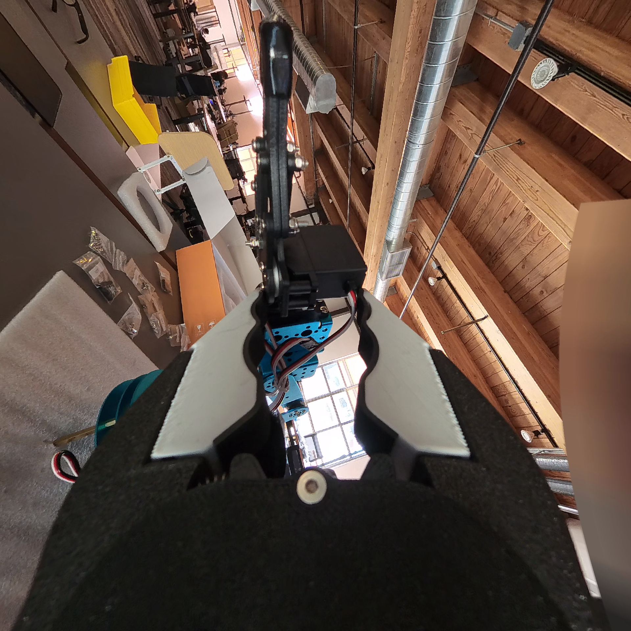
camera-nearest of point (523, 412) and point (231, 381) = Point (231, 381)
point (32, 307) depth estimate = 0.8 feet
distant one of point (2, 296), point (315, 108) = Point (315, 108)
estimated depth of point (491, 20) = 5.7 feet
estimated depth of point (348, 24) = 13.3 feet
